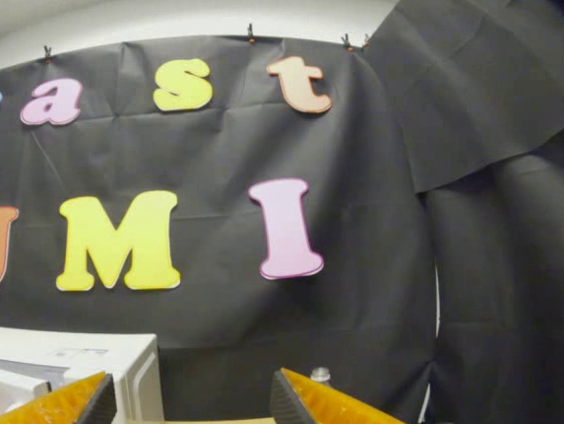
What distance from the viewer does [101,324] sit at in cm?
65.5

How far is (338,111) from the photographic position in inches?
37.34

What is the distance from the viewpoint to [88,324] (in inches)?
25.32

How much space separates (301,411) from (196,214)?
751mm

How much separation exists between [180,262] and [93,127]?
560 millimetres

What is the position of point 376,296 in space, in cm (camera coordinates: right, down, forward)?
(26.8, 24.1, 80.1)

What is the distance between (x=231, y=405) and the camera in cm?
66.1

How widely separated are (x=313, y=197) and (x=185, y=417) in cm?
74.9

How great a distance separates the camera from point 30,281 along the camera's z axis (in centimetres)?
62.6

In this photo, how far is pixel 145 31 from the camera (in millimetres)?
1047

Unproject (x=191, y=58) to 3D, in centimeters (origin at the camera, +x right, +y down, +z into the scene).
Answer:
(-26.9, -62.9, 96.8)

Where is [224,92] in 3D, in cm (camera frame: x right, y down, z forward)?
(-15.6, -44.2, 94.3)

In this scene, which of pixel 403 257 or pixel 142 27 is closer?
pixel 403 257

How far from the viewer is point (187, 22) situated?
3.642ft

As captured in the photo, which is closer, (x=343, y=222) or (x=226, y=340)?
(x=226, y=340)

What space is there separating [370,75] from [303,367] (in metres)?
1.077

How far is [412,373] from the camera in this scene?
736 millimetres

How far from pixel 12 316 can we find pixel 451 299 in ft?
3.927

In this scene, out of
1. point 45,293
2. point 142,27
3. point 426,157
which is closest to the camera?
point 45,293

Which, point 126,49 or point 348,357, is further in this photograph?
point 126,49

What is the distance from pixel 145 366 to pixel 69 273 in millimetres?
431

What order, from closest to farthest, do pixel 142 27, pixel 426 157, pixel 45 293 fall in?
pixel 45 293 < pixel 426 157 < pixel 142 27

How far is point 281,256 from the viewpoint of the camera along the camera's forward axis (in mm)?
800
